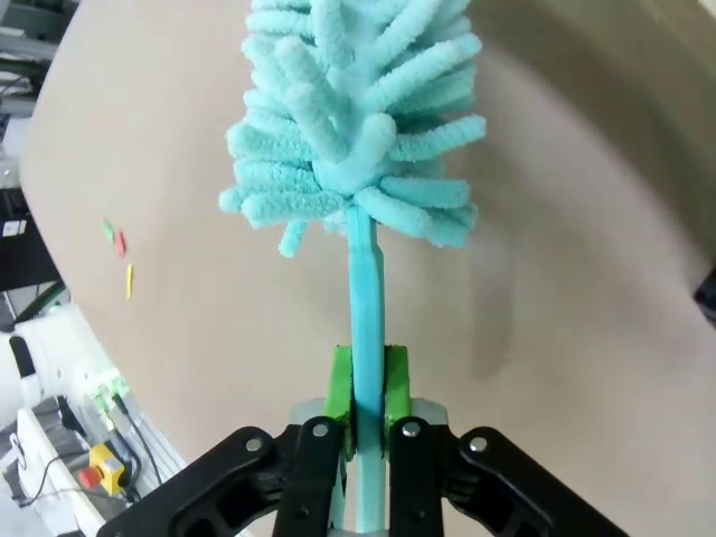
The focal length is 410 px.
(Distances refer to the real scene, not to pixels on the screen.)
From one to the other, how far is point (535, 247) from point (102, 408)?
632mm

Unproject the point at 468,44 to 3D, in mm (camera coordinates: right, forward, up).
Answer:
(29, 91, 61)

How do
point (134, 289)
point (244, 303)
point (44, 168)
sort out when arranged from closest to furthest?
point (244, 303) → point (134, 289) → point (44, 168)

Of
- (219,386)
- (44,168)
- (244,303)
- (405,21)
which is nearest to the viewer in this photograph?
(405,21)

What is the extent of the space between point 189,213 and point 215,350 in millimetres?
106

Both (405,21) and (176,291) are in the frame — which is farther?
(176,291)

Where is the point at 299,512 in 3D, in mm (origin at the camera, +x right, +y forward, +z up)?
(-12, 73, -49)

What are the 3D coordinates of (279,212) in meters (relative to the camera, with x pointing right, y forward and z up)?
(-0.022, 0.110, 0.018)

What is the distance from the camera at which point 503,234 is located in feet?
0.663

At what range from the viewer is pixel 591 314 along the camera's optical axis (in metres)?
0.189

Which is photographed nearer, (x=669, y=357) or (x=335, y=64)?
(x=335, y=64)

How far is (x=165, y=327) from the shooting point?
314 mm

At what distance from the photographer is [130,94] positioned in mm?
296

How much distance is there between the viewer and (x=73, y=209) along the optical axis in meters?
0.353

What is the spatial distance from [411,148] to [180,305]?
26.1 cm

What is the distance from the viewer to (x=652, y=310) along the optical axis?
0.175 m

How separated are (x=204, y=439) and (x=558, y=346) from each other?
292 mm

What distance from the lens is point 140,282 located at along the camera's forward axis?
0.319 m

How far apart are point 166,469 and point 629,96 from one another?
30.00 inches

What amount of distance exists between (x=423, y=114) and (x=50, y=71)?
52.9cm

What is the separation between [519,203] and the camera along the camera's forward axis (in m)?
0.196

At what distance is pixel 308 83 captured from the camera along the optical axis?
0.086 m

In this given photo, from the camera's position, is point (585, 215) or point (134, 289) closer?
point (585, 215)
